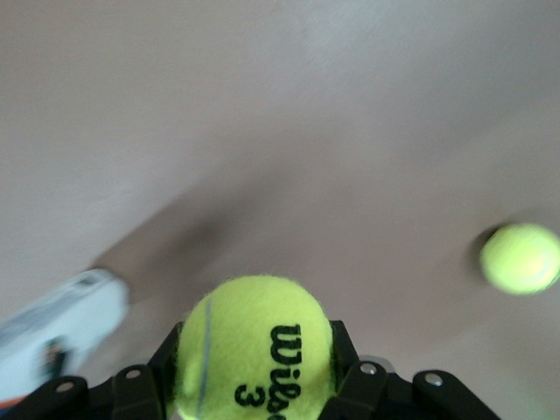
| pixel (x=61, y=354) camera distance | 11.5 inches |
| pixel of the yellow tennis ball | (x=254, y=350) |
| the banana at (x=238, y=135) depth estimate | not found |
